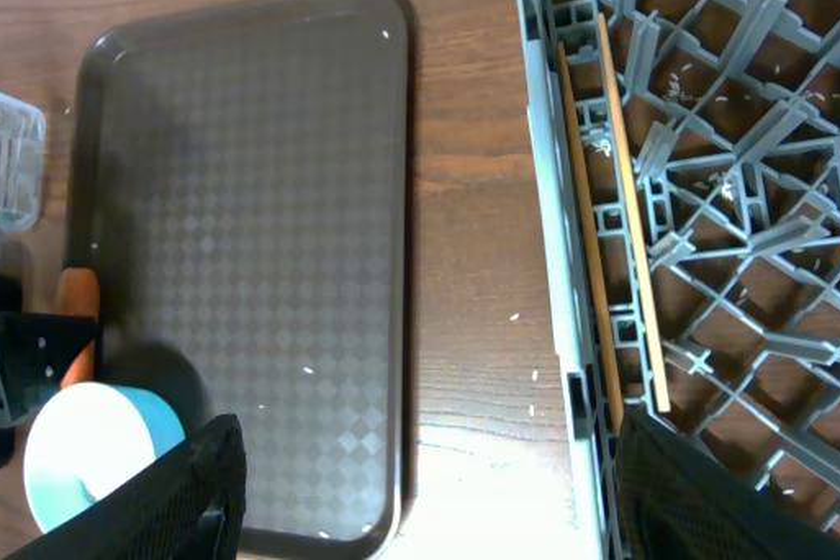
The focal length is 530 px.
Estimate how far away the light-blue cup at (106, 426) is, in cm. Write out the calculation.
Actual size ≈ 12.1 cm
Opposite edges: (25, 486), (152, 393)
Apparent size = sqrt((152 - 25)^2 + (486 - 393)^2) = 157 px
Depth = focal length * actual size / apparent size = 530 * 12.1 / 157 = 40.8 cm
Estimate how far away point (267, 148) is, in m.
0.409
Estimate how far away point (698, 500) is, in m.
0.073
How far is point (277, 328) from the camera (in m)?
0.393
